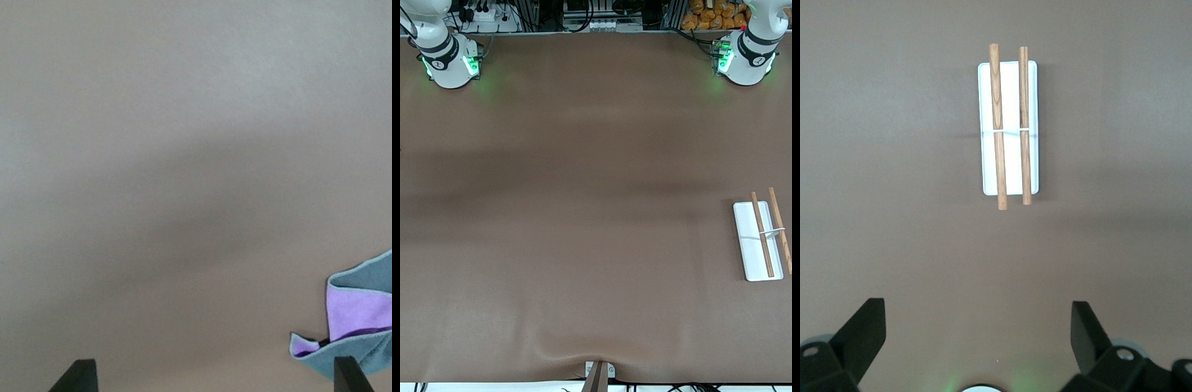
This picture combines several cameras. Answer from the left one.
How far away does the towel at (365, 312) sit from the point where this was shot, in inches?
about 21.0 in
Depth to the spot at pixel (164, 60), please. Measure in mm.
about 490 mm
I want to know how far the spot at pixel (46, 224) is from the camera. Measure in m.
about 0.554 m
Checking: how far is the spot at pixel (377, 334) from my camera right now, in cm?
about 50.5 cm
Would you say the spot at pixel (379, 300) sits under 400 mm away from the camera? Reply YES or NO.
NO
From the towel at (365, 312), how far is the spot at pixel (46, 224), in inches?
about 17.8 in
